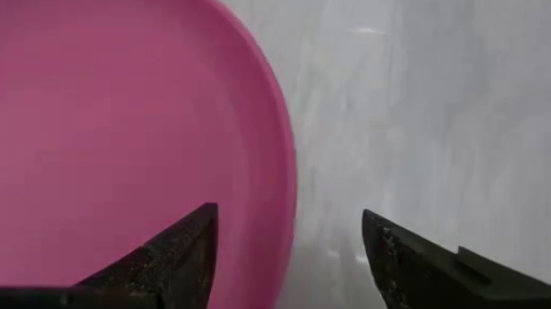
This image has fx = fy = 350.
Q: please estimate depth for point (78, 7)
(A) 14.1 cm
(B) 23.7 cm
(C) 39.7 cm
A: (A) 14.1 cm
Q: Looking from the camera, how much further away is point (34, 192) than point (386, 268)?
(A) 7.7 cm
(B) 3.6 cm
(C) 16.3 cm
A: (B) 3.6 cm
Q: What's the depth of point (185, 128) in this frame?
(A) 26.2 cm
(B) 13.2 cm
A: (B) 13.2 cm
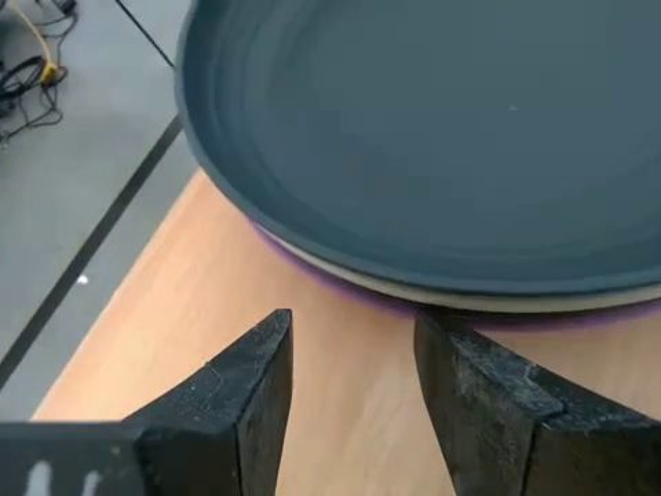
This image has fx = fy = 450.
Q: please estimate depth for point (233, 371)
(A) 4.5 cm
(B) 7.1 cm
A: (B) 7.1 cm
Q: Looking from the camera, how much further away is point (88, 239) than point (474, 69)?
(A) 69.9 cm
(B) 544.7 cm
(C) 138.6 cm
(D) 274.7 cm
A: (C) 138.6 cm
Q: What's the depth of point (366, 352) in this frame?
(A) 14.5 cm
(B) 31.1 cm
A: (A) 14.5 cm
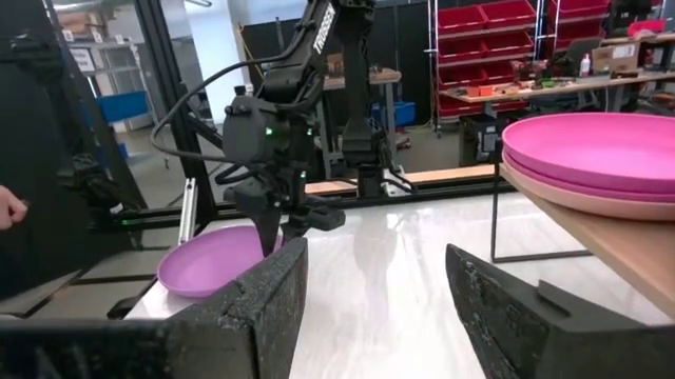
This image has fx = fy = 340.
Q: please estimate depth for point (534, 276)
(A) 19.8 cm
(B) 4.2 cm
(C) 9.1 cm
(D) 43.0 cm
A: (D) 43.0 cm
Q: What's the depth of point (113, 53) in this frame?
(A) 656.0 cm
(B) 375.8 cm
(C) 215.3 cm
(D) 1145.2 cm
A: (B) 375.8 cm
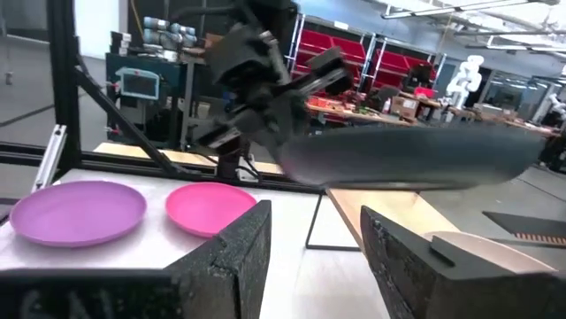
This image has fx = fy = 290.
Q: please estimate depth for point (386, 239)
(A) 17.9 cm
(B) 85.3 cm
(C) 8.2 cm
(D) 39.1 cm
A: (C) 8.2 cm
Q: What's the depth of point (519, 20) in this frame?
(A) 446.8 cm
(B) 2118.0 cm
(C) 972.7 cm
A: (A) 446.8 cm
